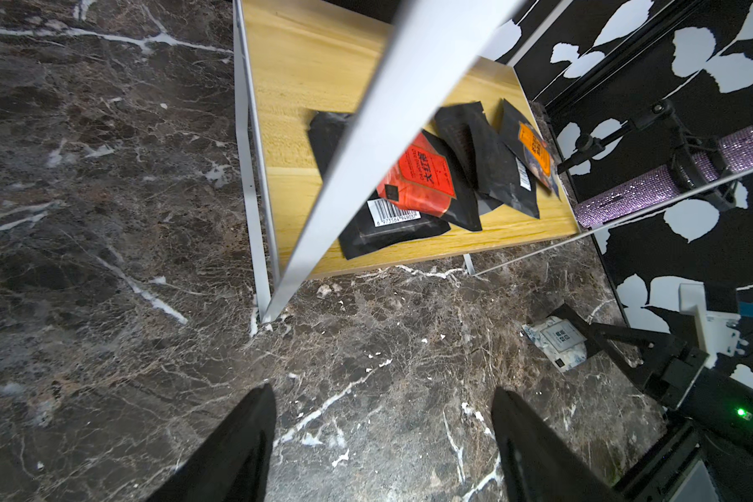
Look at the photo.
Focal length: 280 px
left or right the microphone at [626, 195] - right
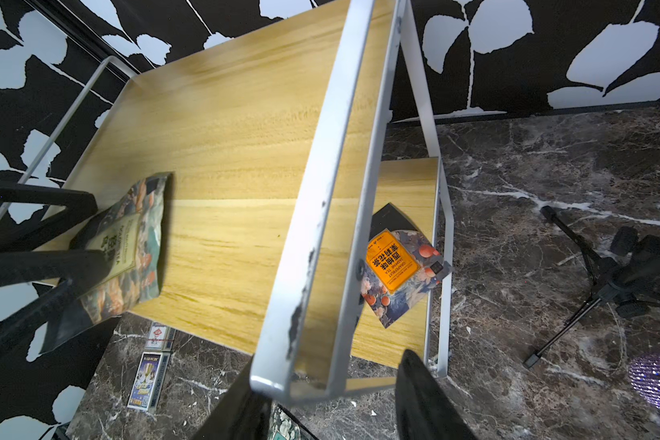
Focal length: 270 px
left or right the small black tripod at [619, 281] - right
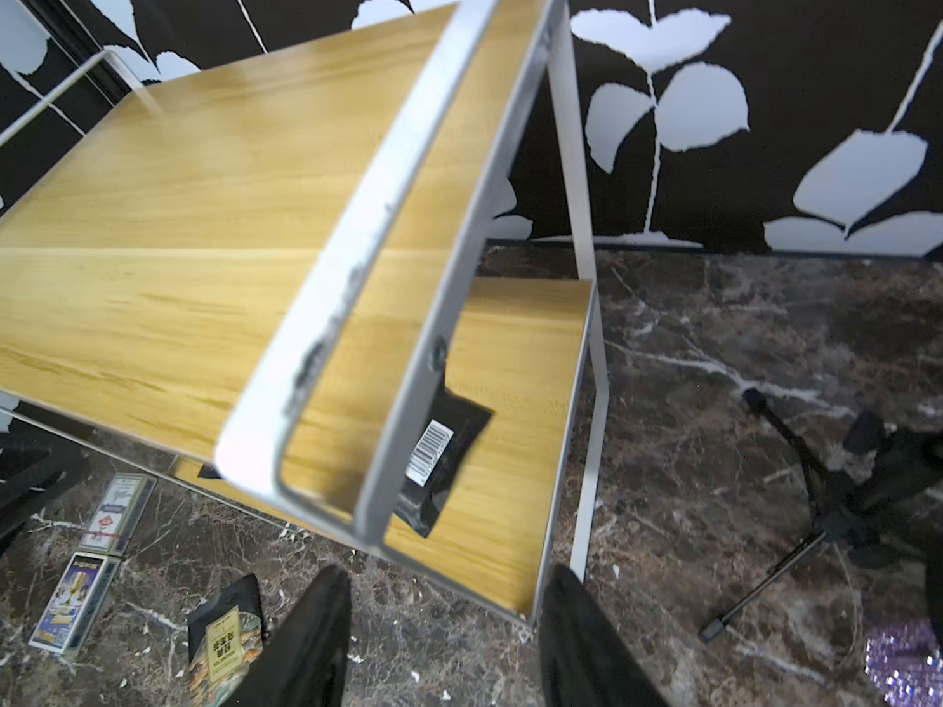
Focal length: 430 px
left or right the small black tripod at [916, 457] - right
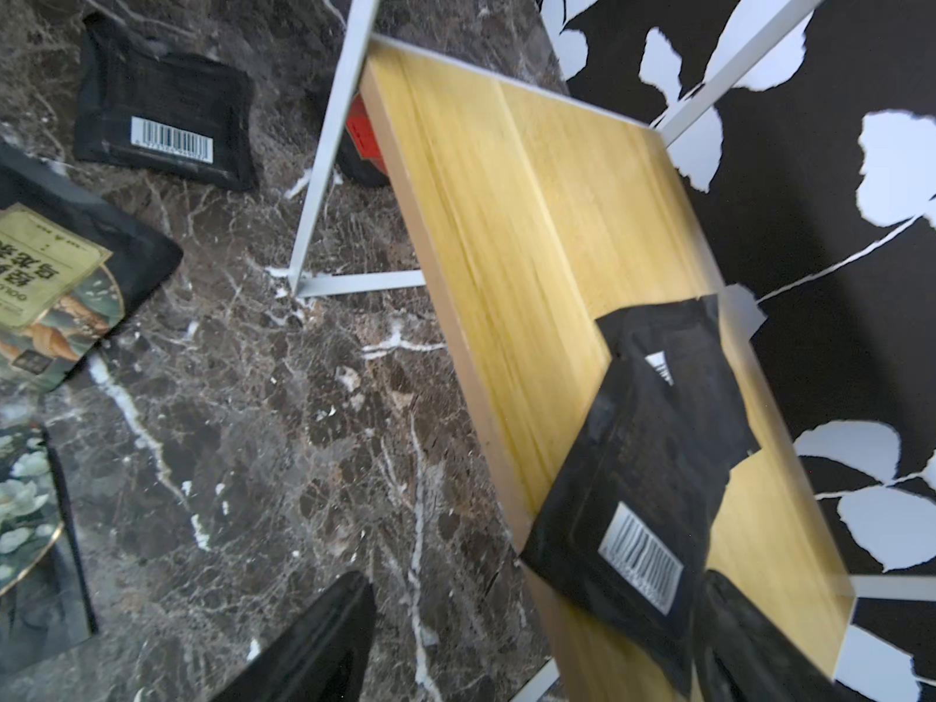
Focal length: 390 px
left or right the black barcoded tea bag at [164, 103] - left
